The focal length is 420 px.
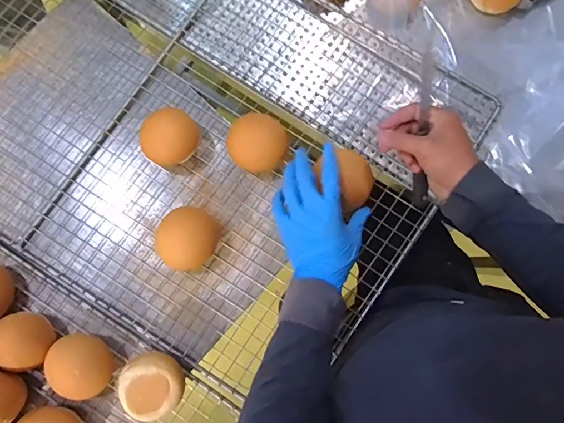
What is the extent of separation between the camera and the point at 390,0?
598mm

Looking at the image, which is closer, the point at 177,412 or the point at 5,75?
the point at 177,412

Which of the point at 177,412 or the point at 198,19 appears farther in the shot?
the point at 198,19

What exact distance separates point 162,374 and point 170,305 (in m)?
0.09

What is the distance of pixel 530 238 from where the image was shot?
1.372 feet

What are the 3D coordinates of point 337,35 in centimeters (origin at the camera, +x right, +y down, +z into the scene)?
(8.4, -26.4, 62.5)

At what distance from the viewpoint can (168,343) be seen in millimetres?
557

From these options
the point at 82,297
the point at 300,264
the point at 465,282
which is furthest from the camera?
the point at 465,282

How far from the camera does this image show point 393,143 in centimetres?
47.8

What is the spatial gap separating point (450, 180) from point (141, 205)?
0.40 metres

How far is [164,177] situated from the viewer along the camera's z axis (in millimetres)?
585

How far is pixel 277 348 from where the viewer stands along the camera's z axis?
0.44 meters

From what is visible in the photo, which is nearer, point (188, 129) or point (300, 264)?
point (300, 264)

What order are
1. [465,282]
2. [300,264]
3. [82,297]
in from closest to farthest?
[300,264] → [82,297] → [465,282]

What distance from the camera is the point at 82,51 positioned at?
0.61 m

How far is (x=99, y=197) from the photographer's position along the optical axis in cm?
58.1

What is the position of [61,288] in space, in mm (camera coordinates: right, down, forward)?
(-298, 104, 562)

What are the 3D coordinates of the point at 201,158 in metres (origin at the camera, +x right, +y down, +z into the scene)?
(-0.114, -0.075, 0.589)

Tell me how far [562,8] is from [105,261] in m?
0.76

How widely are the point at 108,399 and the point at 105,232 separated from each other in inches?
8.69

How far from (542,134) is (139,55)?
0.59 meters

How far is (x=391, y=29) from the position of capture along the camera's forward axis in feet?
2.02

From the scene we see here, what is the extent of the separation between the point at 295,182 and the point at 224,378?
27.3 centimetres
